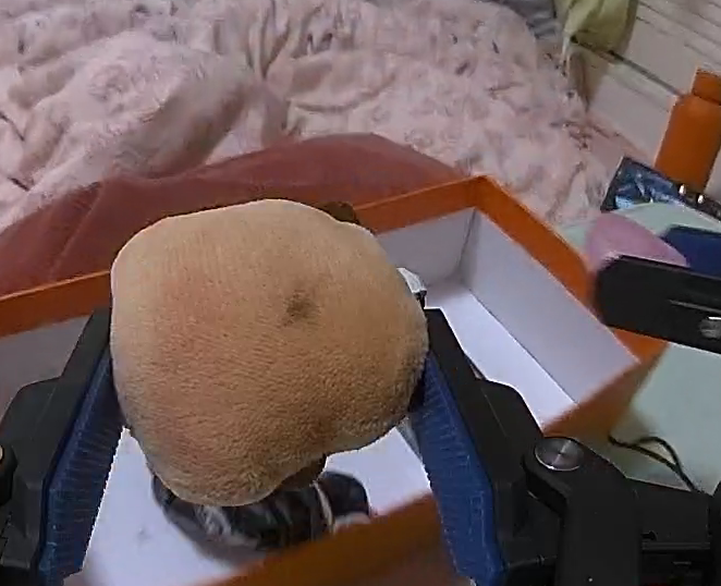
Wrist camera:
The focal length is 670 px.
What is the distance between the camera and the spot at pixel x=475, y=255, in cm? Number only.
34.8
How far into the scene is the spot at pixel x=429, y=266, counting from the camera, in cm? Number only.
34.6
How far back from the lens is the spot at pixel x=649, y=528, in cm? Number only.
7.6
Say the depth of the spot at pixel x=454, y=419. Report lengths in cm. Number only.
9.3
From the camera's point of view, which is nearer: the spot at pixel x=341, y=400 or the spot at pixel x=692, y=40?
spot at pixel x=341, y=400
Range to the spot at pixel x=593, y=22, in cm? Number only.
94.9
The spot at pixel x=341, y=400 to the spot at pixel x=593, y=22, how far, in cm? Number only.
101.8
how far is it the spot at pixel x=692, y=40 to the spot at pixel x=649, y=528
Report lengths in cm. Number only.
97.3
